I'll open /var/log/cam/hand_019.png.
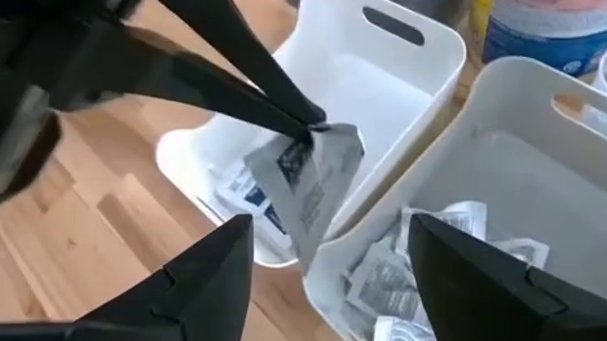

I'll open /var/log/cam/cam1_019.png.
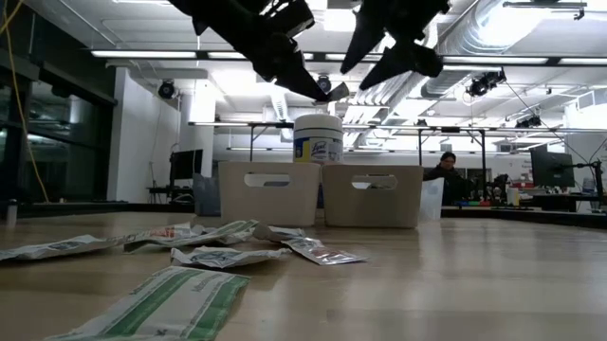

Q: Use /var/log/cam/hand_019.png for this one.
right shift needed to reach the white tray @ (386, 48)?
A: Yep.
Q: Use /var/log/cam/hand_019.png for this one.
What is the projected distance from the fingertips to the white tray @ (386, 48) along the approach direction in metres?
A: 0.252
